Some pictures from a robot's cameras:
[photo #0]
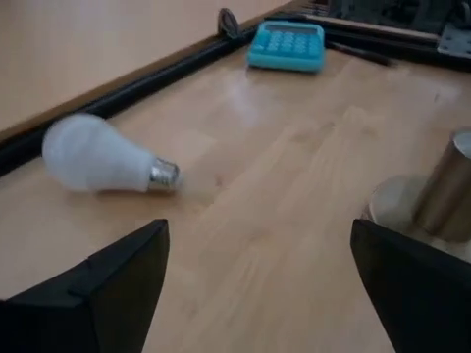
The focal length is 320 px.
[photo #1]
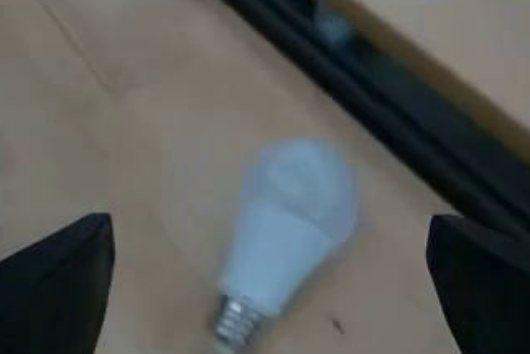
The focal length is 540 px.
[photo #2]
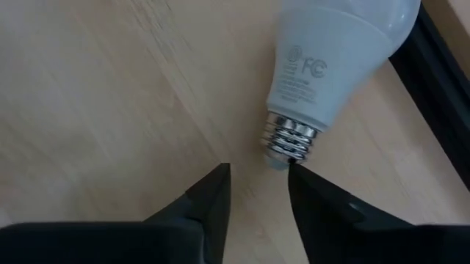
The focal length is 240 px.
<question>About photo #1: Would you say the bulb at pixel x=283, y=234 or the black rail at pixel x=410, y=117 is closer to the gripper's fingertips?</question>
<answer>bulb</answer>
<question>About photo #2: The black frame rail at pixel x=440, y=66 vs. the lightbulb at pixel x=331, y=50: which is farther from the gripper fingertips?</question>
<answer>black frame rail</answer>
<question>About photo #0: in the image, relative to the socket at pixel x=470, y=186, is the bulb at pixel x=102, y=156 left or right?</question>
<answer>left</answer>
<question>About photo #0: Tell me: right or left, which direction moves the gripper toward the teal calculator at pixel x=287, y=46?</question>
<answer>right</answer>
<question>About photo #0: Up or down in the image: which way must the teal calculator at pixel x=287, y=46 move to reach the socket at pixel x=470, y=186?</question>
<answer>down</answer>
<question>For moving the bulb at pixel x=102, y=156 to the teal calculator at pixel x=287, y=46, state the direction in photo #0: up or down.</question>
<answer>up</answer>
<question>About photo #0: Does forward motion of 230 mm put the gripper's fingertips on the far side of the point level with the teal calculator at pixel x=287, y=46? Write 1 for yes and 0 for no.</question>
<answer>0</answer>
